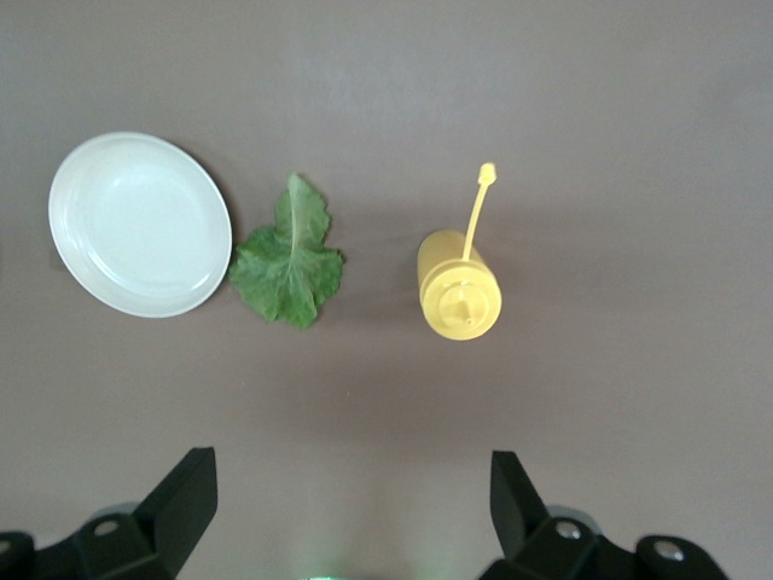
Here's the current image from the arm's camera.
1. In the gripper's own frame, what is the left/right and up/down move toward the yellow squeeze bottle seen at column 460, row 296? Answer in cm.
6.8 right, 3.3 up
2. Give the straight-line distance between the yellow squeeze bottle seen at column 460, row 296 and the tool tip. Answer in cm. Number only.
21.5
